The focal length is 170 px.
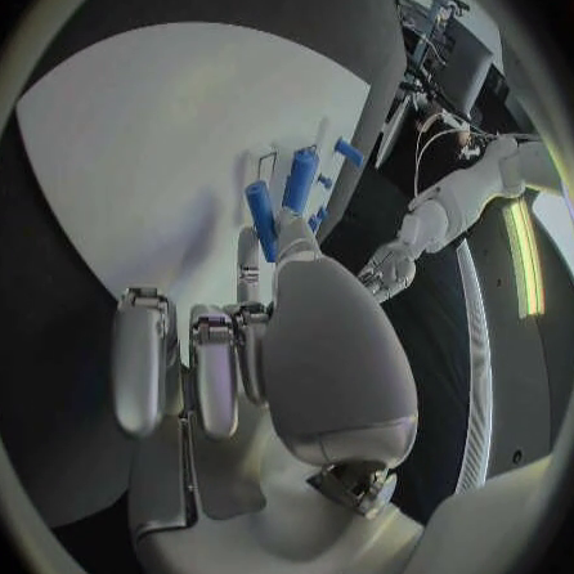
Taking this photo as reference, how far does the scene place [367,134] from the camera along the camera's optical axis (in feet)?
1.137

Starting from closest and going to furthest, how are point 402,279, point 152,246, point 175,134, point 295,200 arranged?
point 175,134, point 152,246, point 295,200, point 402,279

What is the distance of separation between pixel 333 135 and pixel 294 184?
119 mm

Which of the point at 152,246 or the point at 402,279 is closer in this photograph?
the point at 152,246

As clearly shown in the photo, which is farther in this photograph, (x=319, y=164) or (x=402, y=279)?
(x=402, y=279)

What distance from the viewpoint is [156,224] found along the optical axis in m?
0.078

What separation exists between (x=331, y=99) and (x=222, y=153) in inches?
5.55

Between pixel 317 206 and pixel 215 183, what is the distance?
23.6 cm

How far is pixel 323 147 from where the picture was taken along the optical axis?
0.621 ft

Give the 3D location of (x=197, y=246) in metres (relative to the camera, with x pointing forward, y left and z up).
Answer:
(0.117, 0.066, 0.024)

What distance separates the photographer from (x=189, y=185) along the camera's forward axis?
84 mm

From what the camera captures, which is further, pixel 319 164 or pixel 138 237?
pixel 319 164

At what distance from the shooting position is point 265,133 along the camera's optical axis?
108 millimetres

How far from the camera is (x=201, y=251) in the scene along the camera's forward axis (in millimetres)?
124

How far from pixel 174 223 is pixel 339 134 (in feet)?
0.762

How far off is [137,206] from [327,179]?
0.222m

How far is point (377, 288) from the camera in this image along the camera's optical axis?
14.93 inches

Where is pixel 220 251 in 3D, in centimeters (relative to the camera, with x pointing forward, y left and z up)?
(14.6, 5.9, 2.5)

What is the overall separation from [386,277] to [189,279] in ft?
1.286

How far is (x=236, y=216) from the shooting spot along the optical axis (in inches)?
5.43

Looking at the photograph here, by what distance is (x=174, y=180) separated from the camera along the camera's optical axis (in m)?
0.074

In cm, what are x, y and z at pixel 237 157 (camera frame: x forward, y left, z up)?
(10.2, 3.3, 7.0)

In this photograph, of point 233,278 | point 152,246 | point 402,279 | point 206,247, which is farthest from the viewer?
point 402,279
